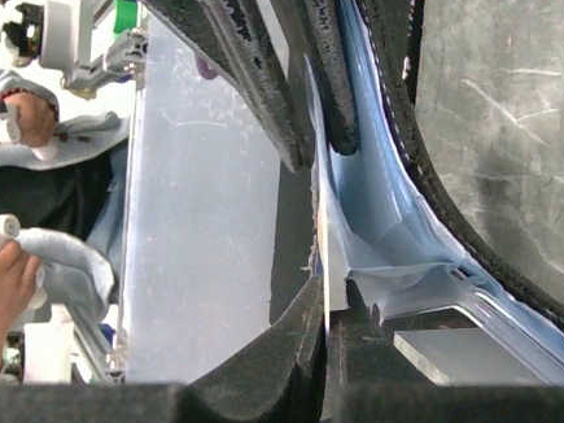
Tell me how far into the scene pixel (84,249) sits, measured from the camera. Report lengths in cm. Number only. 107.6
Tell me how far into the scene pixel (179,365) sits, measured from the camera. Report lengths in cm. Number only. 53.9
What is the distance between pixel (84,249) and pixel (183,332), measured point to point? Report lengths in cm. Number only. 60.6
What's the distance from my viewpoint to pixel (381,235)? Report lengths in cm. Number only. 11.2
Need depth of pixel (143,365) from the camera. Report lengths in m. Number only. 0.651
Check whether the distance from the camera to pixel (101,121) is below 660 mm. No.
